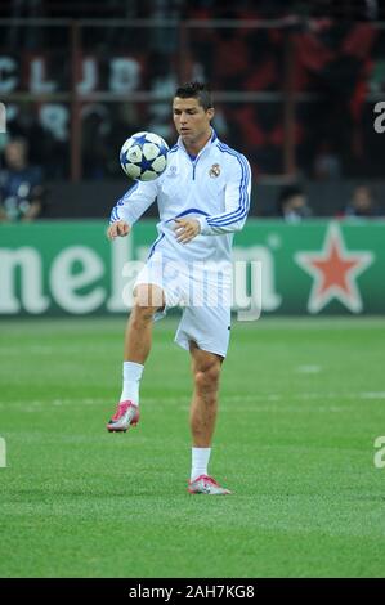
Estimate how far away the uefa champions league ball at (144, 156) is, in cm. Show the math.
Edge pixels: (119, 152), (169, 151)
Physical span ≈ 29.6 cm
Span in pixels = sqrt((169 - 119)^2 + (152 - 151)^2) = 50 px
Focal length ≈ 3210 px
Depth = focal length * physical span / span in pixels = 3210 * 29.6 / 50 = 1900.3 cm
